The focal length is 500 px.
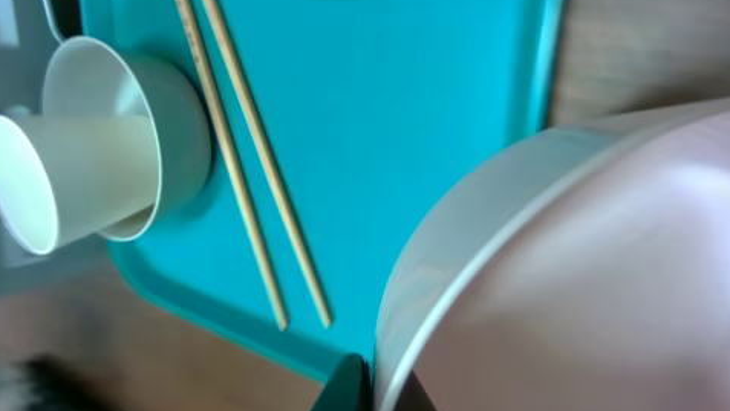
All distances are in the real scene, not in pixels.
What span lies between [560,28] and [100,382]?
50.1 cm

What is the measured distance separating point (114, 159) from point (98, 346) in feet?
0.87

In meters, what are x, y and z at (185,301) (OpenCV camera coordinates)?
(-0.123, 0.066, 0.343)

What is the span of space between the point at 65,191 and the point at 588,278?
0.24 metres

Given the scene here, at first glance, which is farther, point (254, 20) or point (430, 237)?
point (254, 20)

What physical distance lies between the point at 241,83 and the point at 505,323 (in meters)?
0.21

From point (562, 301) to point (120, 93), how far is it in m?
0.31

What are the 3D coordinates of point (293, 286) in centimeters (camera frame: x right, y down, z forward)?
(-4.3, 4.8, 29.8)

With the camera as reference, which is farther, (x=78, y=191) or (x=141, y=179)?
(x=141, y=179)

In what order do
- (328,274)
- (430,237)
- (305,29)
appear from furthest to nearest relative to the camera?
(328,274) > (305,29) > (430,237)

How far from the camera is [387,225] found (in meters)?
0.25

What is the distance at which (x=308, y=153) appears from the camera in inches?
10.53

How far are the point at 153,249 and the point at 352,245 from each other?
0.18 meters

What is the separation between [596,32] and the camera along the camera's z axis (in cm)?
18.2

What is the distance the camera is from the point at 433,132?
0.741 ft

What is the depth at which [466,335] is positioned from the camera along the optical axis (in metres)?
0.12

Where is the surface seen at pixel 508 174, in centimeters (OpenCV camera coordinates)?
(2.7, -0.6, 9.3)

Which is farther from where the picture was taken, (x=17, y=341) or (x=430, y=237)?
(x=17, y=341)

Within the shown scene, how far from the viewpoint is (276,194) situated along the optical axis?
28.0 centimetres

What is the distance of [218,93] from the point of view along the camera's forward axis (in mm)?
291

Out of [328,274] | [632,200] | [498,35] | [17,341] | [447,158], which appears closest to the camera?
[632,200]

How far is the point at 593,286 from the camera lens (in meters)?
0.13

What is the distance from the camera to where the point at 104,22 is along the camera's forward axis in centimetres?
32.9
